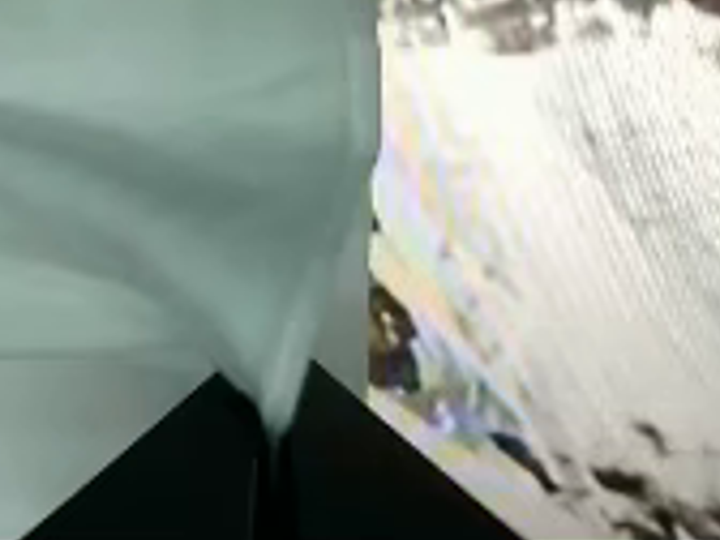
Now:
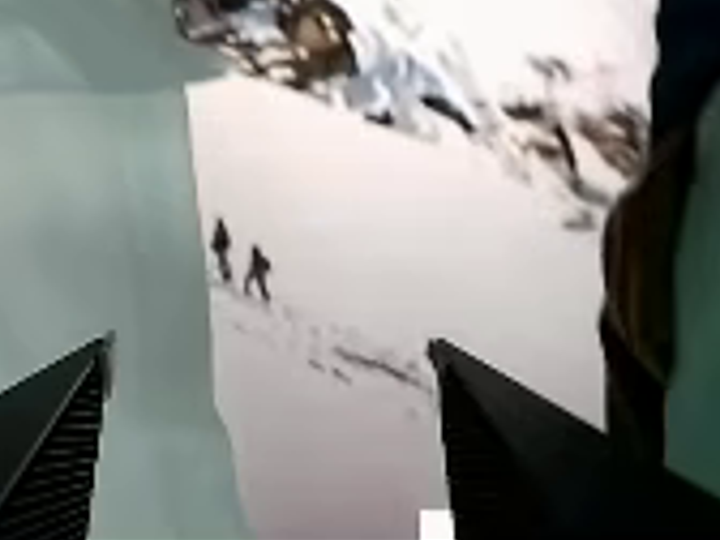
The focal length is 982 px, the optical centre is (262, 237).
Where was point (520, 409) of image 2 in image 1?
on the gripper
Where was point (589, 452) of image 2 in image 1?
on the gripper
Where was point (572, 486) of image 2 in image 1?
on the gripper
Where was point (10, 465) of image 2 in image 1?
on the gripper
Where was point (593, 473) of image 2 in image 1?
on the gripper
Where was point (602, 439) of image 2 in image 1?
on the gripper
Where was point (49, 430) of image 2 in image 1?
on the gripper
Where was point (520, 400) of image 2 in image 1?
on the gripper
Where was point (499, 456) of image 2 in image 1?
on the gripper
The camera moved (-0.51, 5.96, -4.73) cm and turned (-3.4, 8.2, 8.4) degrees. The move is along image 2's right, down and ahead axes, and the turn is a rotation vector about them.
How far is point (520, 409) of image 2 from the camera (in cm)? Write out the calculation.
Same point in image 1: it moves with the camera, so can't triangulate
Estimated depth ≈ 16.9 cm
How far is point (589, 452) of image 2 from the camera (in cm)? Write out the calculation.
Same point in image 1: it moves with the camera, so can't triangulate
Estimated depth ≈ 15.1 cm
